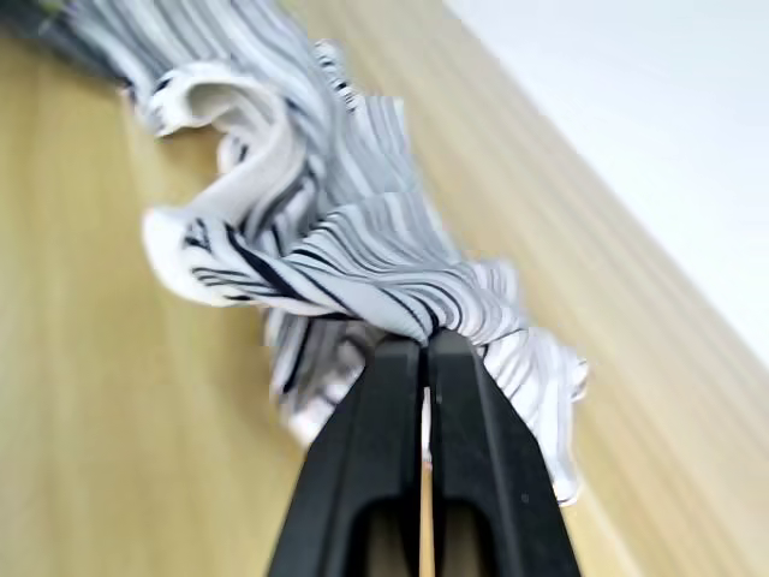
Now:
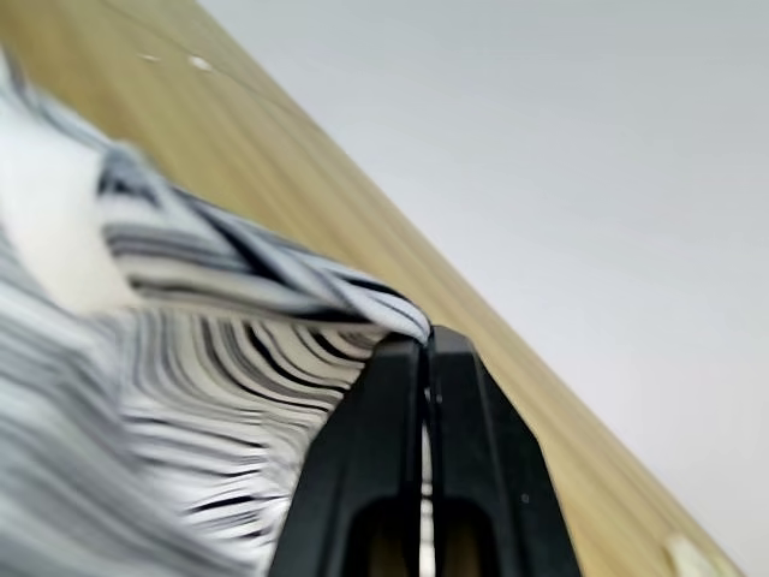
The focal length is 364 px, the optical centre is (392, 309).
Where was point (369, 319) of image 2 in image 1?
moved
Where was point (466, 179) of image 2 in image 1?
[673, 47]
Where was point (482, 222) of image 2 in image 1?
[687, 101]
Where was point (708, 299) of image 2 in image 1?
out of view
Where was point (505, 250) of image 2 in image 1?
[713, 135]
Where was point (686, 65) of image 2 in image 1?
out of view
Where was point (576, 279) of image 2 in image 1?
out of view
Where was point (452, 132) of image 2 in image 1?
out of view
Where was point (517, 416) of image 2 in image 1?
on the gripper
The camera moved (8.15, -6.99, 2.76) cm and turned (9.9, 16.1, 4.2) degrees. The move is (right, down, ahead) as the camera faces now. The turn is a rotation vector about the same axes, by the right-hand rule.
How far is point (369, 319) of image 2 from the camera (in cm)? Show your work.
Match in image 1: it moved, so can't triangulate
Estimated depth ~ 8.4 cm
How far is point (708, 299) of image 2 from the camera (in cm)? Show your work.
Match in image 1: out of view, so can't triangulate
Estimated depth ~ 49.9 cm
